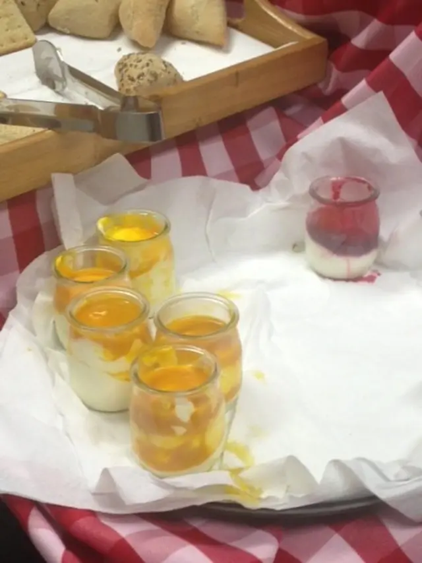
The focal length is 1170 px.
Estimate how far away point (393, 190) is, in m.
1.070
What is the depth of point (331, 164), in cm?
108.1
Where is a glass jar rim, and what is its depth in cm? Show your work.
Position in the image: (176, 393)
Edges: (130, 377), (218, 366)
Size in the image = √((218 − 130)² + (377 − 366)²) = 89 px
Actual size ≈ 6.2 cm
Distance = focal length × actual size / size in the image = 1170 × 6.2 / 89 = 81.5 cm
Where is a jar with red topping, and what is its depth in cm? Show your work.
Position in the image: (341, 228)
Edges: (339, 279), (344, 177)
Size in the image = √((344 − 339)² + (279 − 177)²) = 102 px
Actual size ≈ 9.0 cm
Distance = focal length × actual size / size in the image = 1170 × 9.0 / 102 = 103.2 cm
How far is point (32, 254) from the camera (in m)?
1.025
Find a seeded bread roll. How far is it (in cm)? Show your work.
Position in the image: (144, 74)
Edges: (115, 74), (179, 74)
Size in the image = 179 − 115 = 64 px
Actual size ≈ 5.8 cm
Distance = focal length × actual size / size in the image = 1170 × 5.8 / 64 = 106.0 cm
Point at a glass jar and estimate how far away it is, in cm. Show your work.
Position in the image: (177, 410)
Edges: (175, 346), (180, 474)
Size in the image = √((180 − 175)² + (474 − 346)²) = 128 px
Actual size ≈ 8.9 cm
Distance = focal length × actual size / size in the image = 1170 × 8.9 / 128 = 81.4 cm
